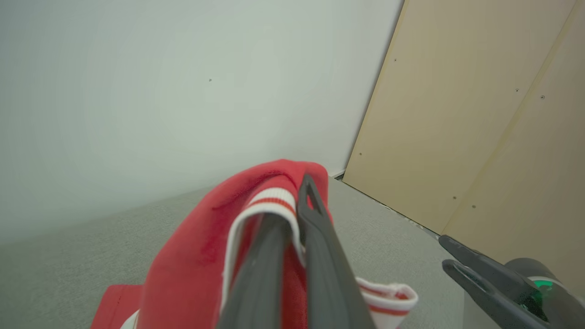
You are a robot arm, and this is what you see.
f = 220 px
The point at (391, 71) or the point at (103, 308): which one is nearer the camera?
The point at (103, 308).
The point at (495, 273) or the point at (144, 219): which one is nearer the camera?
The point at (495, 273).
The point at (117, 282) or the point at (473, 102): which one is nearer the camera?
The point at (117, 282).
